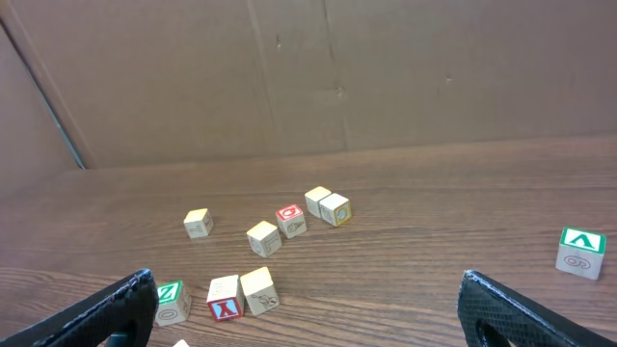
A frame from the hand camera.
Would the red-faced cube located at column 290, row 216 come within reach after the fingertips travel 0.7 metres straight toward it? Yes.
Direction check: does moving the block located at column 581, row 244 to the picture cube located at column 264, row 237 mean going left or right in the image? left
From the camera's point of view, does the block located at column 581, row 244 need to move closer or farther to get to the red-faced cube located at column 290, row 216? farther
